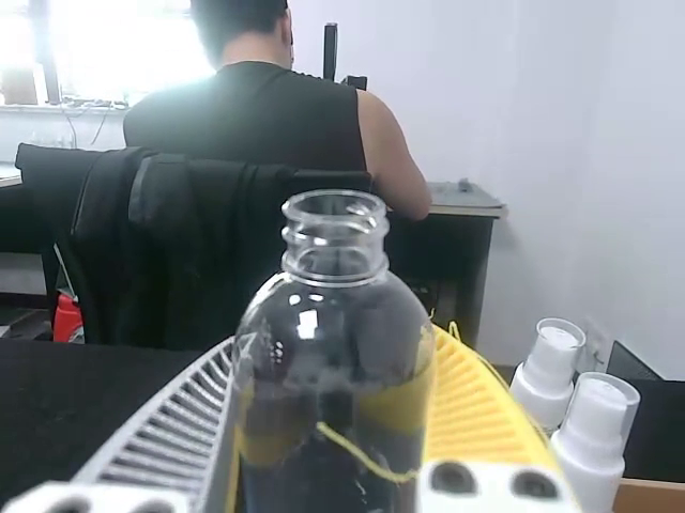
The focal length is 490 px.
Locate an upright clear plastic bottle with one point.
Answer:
(334, 321)

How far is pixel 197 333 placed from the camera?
26.38 inches

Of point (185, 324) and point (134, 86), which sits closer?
point (185, 324)

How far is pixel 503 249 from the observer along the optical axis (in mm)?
1787

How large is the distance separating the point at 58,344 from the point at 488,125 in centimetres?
163.3

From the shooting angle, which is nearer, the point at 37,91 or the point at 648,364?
the point at 648,364

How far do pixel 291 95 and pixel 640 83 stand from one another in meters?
1.12

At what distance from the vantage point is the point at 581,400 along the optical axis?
0.484ft

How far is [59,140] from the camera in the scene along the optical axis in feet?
6.33

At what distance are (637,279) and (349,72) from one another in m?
1.18

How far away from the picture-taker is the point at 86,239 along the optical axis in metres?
0.67

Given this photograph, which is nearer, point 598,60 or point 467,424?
point 467,424

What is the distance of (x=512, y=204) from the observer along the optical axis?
176.1cm

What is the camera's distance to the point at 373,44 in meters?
1.78

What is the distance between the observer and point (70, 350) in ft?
1.48

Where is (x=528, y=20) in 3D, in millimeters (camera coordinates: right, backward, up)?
(667, -1645, 774)

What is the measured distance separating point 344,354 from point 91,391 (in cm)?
36.6

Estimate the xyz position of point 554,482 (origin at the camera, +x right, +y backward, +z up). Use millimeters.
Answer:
(35, -75, -36)

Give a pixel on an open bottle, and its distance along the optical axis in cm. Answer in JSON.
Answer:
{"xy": [334, 267], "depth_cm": 10.0}
